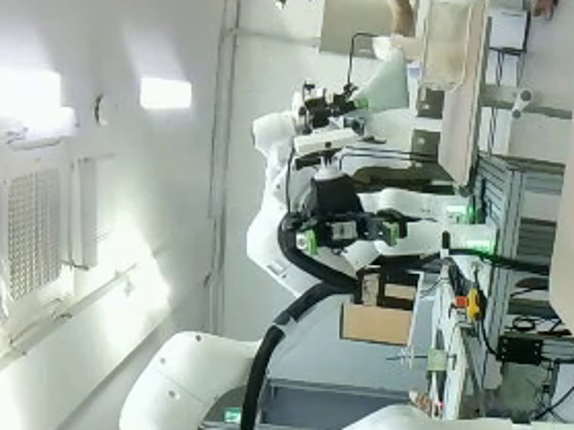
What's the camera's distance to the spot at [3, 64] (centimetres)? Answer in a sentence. The spot at [3, 64] has a depth from the camera of 384.9 centimetres.
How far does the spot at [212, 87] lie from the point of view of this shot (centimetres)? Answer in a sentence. Measured from the camera, the spot at [212, 87] is 625.0 centimetres away.
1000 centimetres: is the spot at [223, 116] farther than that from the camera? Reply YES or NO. NO
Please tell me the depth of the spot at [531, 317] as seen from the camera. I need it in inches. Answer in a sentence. From where the picture was taken, the spot at [531, 317] is about 83.9 inches away.
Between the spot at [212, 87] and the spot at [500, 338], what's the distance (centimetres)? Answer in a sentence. The 3D distance between the spot at [212, 87] and the spot at [500, 338] comes to 455.6 centimetres.
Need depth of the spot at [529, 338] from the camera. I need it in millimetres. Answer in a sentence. Along the camera's viewing axis, the spot at [529, 338] is 2128 millimetres out.
